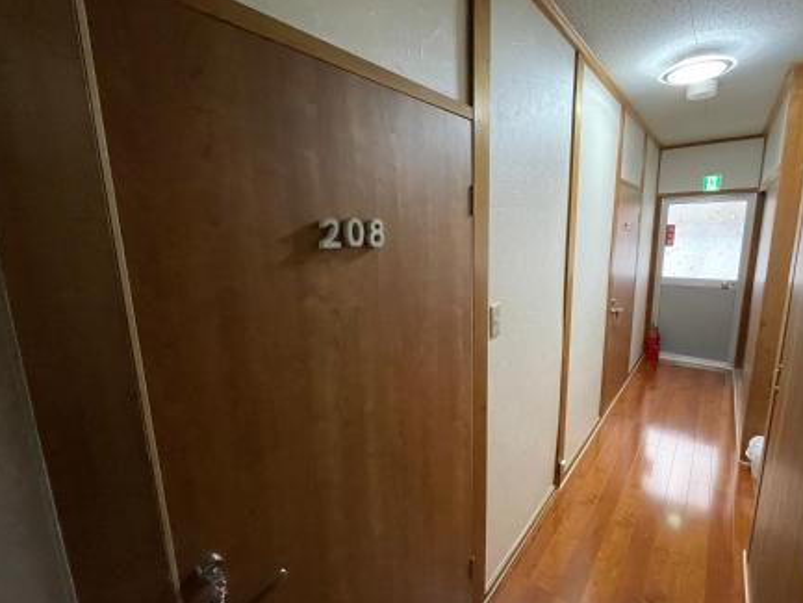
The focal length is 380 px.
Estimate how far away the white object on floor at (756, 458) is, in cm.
222.1
